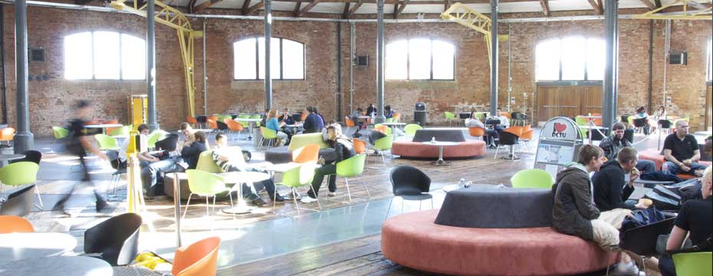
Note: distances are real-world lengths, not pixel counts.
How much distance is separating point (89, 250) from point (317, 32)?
63.3 ft

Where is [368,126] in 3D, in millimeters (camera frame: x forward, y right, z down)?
(20906, 365, -341)

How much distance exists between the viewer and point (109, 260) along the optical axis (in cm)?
420

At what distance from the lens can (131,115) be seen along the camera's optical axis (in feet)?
65.2

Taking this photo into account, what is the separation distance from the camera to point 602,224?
500cm

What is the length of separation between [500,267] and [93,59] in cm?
1699

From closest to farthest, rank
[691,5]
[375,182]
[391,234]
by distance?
[391,234] → [375,182] → [691,5]

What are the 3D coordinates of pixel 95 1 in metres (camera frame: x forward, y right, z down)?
(18.94, -7.26, -3.81)

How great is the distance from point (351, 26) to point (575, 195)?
19122 mm

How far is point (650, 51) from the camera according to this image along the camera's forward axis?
2127 cm

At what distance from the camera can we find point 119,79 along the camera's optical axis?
19750mm

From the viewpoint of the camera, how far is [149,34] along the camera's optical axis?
1585cm

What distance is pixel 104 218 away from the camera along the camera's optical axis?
24.4 ft

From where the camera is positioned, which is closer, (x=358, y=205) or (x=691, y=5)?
(x=358, y=205)

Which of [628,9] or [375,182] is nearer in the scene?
[375,182]

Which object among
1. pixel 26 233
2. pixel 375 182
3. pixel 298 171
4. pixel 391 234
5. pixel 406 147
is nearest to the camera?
pixel 26 233

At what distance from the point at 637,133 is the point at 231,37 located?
12.9m

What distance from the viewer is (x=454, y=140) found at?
540 inches

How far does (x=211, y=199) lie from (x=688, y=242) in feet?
19.3

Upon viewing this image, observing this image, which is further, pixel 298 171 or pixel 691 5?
pixel 691 5

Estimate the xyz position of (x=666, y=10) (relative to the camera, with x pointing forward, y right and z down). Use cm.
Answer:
(2111, 962, -396)

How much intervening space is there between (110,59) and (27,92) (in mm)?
7393

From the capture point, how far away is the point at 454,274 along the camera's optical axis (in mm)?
5055
